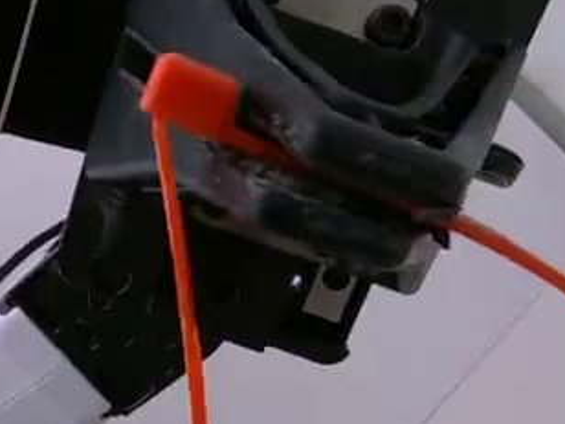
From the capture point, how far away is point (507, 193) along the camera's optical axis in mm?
881

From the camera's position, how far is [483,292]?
87.8 centimetres

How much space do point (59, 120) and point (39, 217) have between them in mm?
678

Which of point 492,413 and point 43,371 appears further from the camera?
point 492,413

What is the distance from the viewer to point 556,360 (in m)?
0.773

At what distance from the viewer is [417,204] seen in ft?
0.204

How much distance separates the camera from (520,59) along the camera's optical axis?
0.122 meters

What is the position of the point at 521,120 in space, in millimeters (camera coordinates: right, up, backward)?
(276, 105, -879)

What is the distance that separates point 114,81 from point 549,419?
69.6cm

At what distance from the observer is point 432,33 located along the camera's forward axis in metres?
0.121

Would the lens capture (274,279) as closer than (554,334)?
Yes

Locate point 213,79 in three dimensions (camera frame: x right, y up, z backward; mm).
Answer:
(-6, 12, -67)

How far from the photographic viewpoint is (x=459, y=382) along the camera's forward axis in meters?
0.879

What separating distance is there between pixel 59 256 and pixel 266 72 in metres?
0.080

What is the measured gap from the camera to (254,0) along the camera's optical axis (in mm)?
97

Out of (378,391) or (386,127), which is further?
(378,391)

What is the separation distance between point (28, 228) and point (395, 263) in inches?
30.70

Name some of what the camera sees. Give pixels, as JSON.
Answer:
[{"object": "cable tie", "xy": [191, 334]}]
